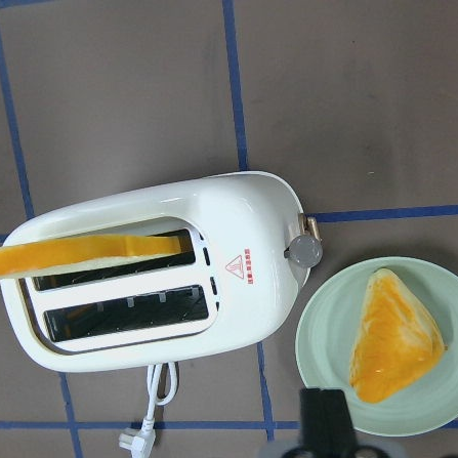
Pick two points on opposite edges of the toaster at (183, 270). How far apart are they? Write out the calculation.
Actual span ≈ 24.5 cm
Opposite edges: (5, 303), (320, 245)
Apparent span = √((320 − 5)² + (303 − 245)²) = 320 px
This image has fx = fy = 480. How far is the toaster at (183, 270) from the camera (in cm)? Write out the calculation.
Depth = focal length × actual span / apparent span = 480 × 24.5 / 320 = 36.8 cm
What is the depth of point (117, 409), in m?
0.57
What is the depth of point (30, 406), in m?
0.59
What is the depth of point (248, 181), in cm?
36.2
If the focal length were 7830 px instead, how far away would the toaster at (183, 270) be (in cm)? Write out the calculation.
Depth = focal length × actual span / apparent span = 7830 × 24.5 / 320 = 599.5 cm
